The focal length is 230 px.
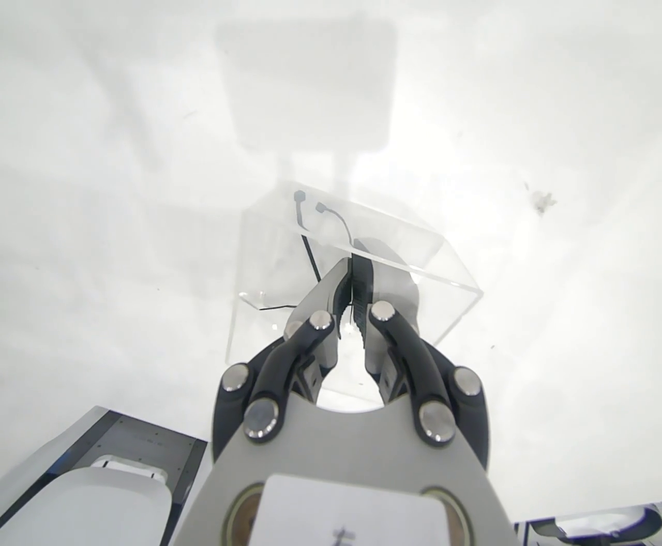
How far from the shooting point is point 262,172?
11.0 centimetres

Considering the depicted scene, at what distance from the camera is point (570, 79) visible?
0.283ft

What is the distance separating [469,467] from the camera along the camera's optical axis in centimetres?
5.2

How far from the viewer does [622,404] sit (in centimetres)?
18.9

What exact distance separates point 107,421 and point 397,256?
2.463ft

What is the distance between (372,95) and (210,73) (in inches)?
2.56

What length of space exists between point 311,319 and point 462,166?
0.093 m

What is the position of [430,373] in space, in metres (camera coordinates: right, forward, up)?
(0.024, 0.069, -0.035)

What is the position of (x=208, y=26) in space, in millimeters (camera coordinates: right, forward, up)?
(-52, 84, 84)

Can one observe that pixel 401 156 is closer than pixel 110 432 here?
Yes

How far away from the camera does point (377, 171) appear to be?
10.7cm

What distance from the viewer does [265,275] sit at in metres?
0.142

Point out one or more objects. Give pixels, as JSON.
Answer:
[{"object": "small clear box", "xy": [440, 269]}]

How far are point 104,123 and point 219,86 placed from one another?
0.059m

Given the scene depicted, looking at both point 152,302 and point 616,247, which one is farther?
point 152,302

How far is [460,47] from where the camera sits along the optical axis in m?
0.083

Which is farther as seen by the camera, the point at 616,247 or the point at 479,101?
the point at 616,247

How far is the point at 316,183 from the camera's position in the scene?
11.1cm
